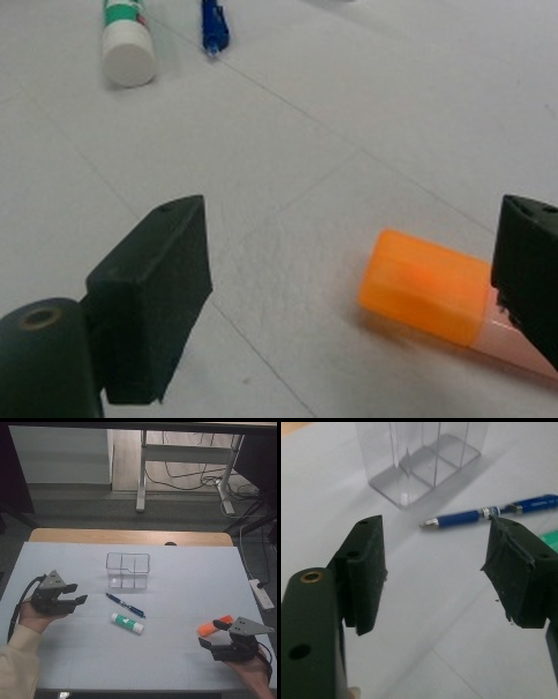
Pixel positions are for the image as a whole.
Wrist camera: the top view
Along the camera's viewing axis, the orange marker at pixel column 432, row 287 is 12.6 cm out.
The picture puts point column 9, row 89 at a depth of 24.4 cm.
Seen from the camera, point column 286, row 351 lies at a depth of 13.7 cm.
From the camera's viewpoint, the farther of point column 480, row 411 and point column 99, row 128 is point column 99, row 128.
